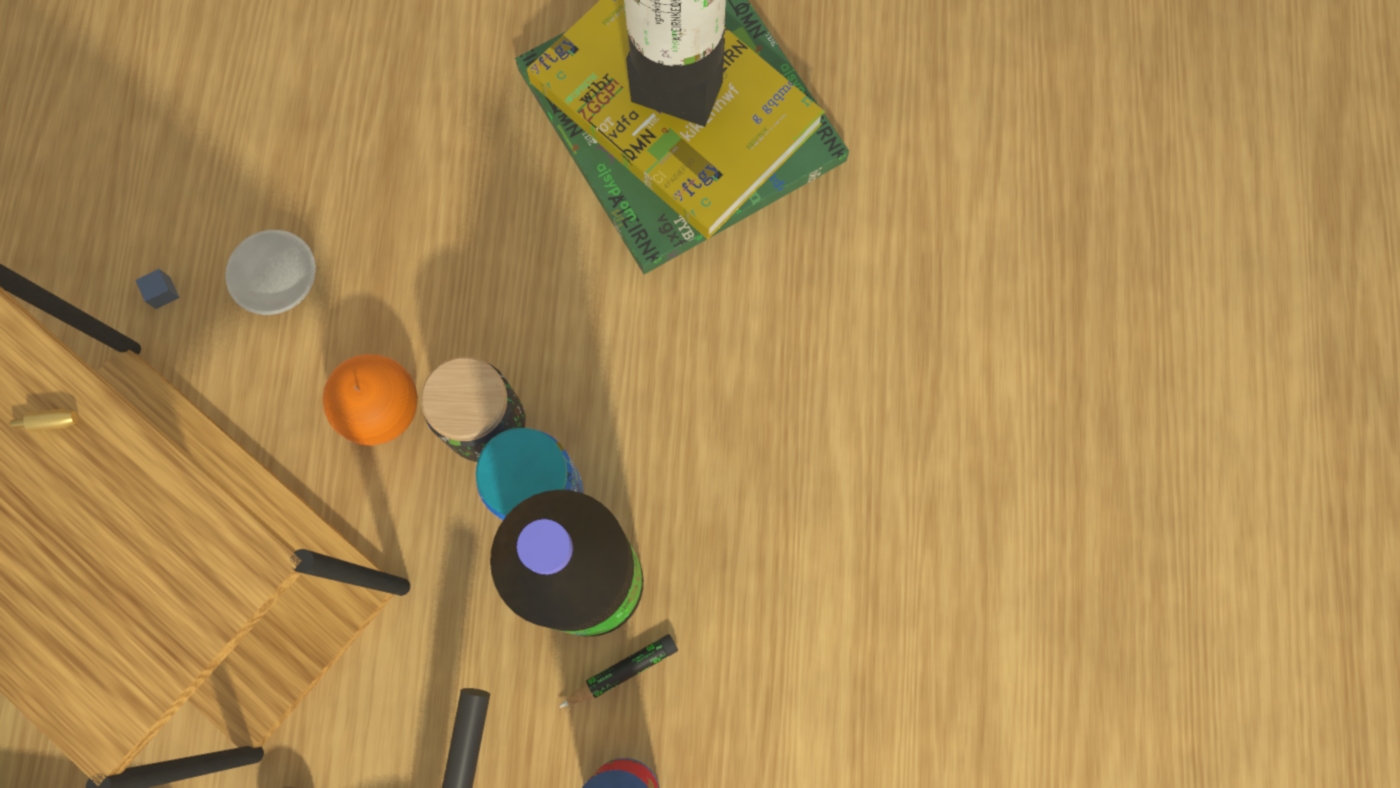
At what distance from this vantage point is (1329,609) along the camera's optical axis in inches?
37.97

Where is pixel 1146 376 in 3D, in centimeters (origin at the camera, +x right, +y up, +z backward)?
(38.8, 1.5, -100.9)

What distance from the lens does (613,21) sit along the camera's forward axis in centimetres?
103.1

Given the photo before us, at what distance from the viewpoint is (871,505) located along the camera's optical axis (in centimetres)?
98.3

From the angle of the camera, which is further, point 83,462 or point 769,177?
point 769,177

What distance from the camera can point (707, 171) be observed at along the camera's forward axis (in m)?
0.999

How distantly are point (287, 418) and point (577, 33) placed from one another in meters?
0.421

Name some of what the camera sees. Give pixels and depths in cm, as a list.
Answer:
- block [157, 288]: 100.0 cm
- book [669, 144]: 100.5 cm

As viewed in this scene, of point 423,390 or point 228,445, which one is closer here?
point 423,390

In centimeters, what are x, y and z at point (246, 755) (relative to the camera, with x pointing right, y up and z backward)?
(-35.1, -28.0, -89.9)

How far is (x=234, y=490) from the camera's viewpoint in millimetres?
966

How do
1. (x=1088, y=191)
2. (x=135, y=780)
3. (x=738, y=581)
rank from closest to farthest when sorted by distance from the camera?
(x=135, y=780)
(x=738, y=581)
(x=1088, y=191)

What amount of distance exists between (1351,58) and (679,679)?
0.836 meters

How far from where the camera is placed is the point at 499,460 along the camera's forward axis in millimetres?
872

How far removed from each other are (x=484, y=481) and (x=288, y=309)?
0.270 m

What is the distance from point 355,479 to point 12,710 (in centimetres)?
32.6

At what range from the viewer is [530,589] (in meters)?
0.702

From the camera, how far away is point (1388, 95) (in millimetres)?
1070
